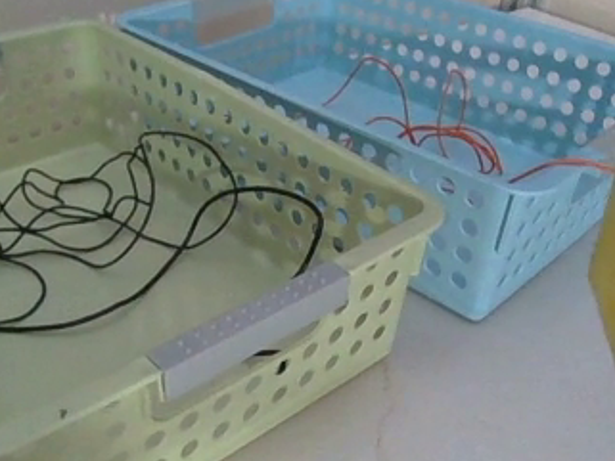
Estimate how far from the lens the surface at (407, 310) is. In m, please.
0.380 m

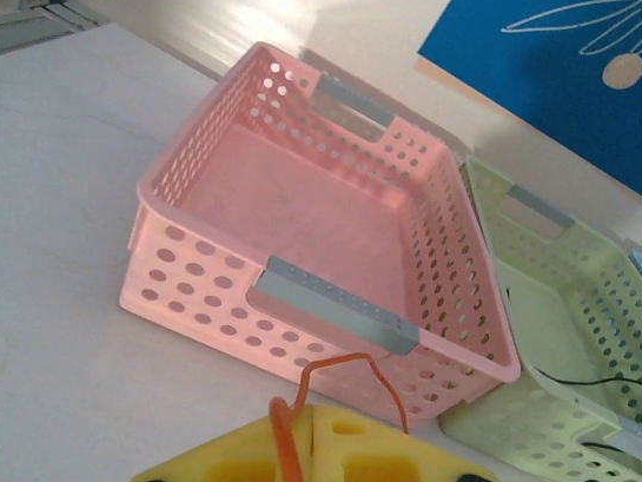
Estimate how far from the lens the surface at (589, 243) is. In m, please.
0.503 m

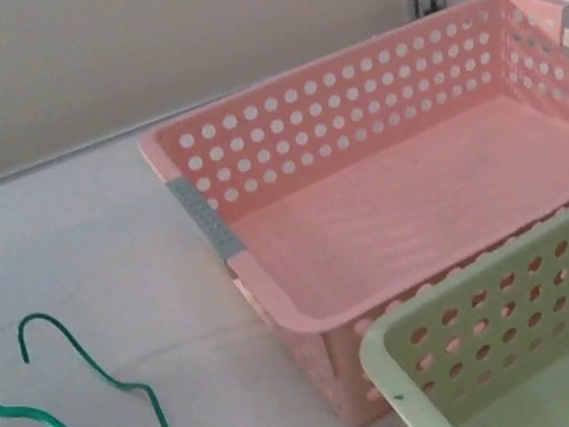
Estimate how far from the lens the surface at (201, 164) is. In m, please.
0.399 m

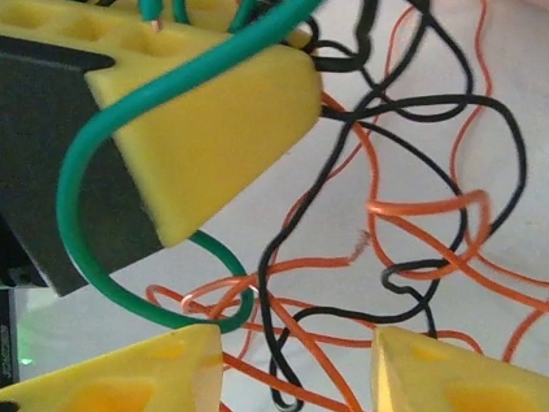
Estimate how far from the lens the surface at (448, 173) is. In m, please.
0.203 m

